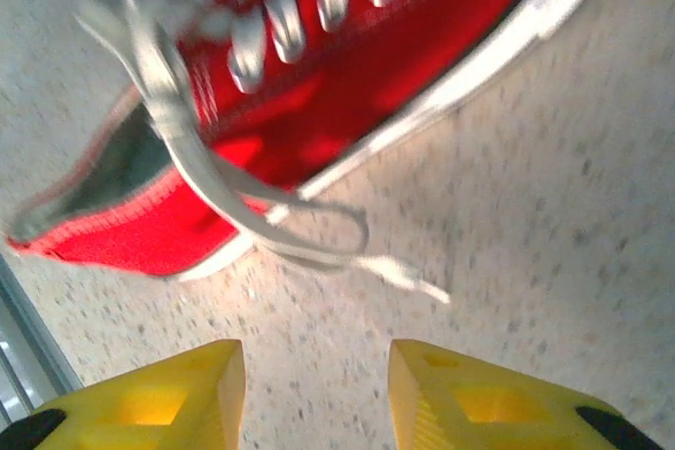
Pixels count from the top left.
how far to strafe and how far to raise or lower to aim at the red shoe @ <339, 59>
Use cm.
0.7 centimetres right; 5.1 centimetres up.

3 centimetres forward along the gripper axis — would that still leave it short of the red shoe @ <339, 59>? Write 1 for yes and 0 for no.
1

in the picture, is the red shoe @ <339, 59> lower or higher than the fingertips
Higher.

